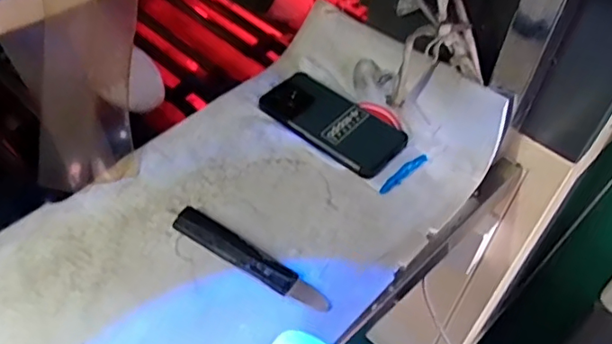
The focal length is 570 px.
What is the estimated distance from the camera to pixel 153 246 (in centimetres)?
54.5

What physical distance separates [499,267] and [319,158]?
0.33m

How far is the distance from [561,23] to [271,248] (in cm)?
33.9

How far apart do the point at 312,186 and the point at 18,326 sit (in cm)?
30.2

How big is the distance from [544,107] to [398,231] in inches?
8.74

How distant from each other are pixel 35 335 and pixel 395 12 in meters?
0.50

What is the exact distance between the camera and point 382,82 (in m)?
0.67

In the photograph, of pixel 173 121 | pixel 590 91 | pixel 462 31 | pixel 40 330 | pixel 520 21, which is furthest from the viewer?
pixel 520 21

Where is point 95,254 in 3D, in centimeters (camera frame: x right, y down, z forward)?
(-19.7, 7.7, 53.4)

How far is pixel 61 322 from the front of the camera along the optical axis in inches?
19.14

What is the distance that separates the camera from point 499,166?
66.2 centimetres

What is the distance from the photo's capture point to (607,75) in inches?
22.75

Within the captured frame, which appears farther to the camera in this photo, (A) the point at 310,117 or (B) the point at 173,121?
(B) the point at 173,121

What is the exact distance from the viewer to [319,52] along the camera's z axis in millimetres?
718

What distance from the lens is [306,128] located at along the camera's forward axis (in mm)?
635

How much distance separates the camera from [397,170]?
1.990ft

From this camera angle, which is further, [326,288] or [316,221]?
[316,221]

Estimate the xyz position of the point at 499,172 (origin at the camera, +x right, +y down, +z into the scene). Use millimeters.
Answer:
(226, 1, 666)

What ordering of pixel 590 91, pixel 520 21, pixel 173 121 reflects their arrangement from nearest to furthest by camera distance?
pixel 590 91 → pixel 173 121 → pixel 520 21

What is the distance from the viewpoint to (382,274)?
0.53m

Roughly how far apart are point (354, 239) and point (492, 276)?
1.059 feet

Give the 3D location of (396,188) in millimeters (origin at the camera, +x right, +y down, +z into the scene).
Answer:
(96, 18, 603)

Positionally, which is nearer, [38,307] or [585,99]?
[38,307]
